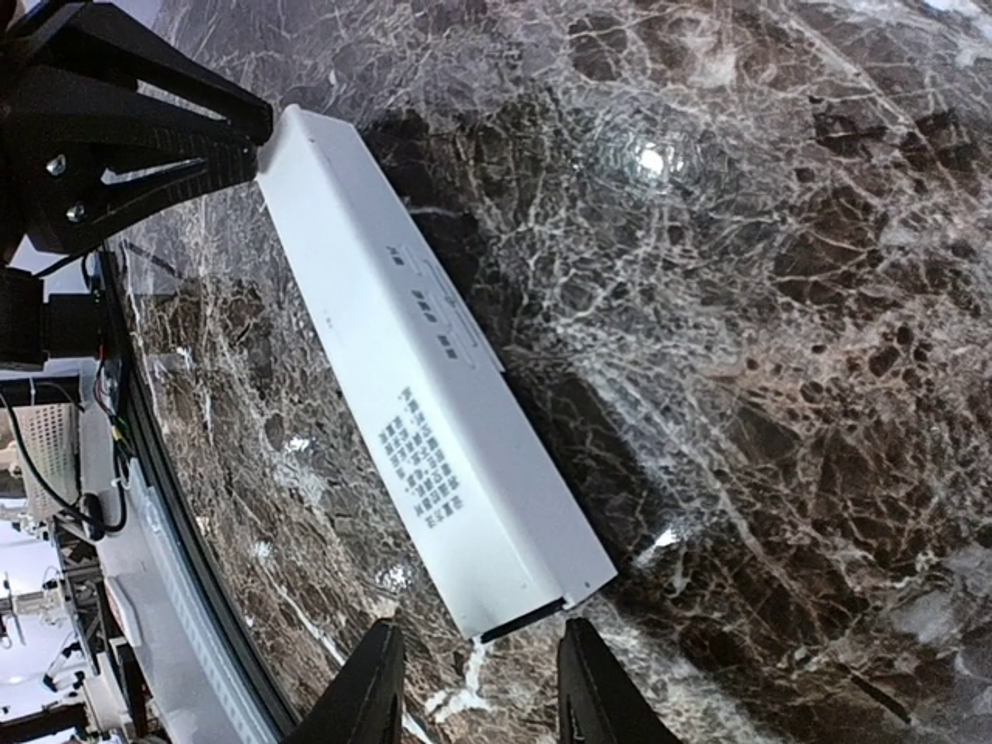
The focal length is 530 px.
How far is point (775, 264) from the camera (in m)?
0.082
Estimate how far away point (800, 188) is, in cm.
7.8
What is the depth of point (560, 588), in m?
0.087
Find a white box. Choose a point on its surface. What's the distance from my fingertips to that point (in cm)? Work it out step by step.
Where the fingertips would meet: pixel (483, 642), depth ≈ 9.4 cm
White box: pixel (512, 551), depth ≈ 9.1 cm
Forward = object depth - fingertip depth = 9.1 - 9.4 = -0.3 cm
Right of the fingertips ≈ 0.5 cm
Down from the fingertips ≈ -2.0 cm
Straight-line distance = sqrt(forward^2 + right^2 + down^2) = sqrt((-0.3)^2 + 0.5^2 + (-2.0)^2) = 2.1 cm
